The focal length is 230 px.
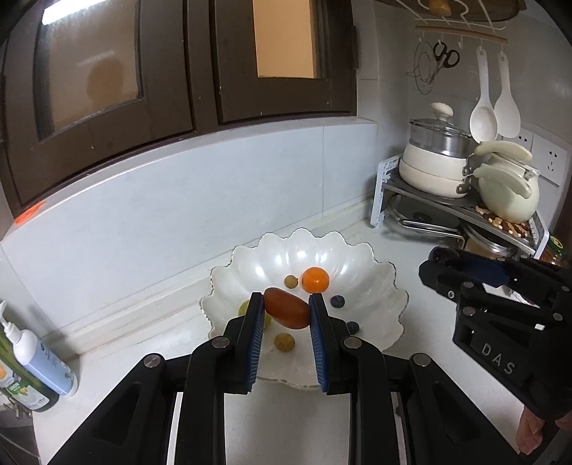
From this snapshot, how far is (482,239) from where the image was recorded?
12.97 inches

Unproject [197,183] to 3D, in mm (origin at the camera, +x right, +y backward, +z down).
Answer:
(-125, -305, -70)

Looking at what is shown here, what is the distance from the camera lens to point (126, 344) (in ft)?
0.933

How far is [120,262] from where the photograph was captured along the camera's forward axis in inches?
10.75

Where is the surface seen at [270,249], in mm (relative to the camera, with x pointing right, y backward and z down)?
(-27, -402, 30)

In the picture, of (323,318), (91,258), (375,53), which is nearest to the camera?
(323,318)

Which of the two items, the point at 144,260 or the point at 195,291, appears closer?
the point at 144,260

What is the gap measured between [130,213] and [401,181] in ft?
1.654

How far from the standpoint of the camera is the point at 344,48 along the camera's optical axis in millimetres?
403

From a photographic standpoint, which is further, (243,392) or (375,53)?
(375,53)

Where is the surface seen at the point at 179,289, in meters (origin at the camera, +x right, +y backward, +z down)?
(-0.175, -0.342, 0.093)

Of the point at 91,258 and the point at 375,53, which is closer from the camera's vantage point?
the point at 91,258

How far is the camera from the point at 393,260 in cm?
43.7

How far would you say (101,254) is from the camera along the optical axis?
25.0cm

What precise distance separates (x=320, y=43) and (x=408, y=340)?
60.3cm

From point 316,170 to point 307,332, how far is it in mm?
289

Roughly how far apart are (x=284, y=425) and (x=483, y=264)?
0.854 feet

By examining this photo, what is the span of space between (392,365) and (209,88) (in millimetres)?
401

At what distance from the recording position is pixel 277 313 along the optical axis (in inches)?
4.41

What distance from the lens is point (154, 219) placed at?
0.285m

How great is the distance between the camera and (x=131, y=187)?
0.248 metres

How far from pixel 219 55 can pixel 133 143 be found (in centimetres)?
19.5

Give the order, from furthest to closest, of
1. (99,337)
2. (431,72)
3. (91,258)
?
(431,72)
(99,337)
(91,258)
